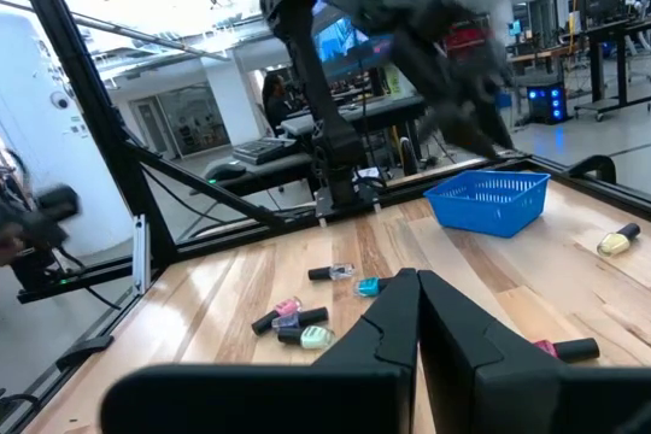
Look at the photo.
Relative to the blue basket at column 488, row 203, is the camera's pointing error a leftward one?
yes
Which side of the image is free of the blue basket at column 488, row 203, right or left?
left
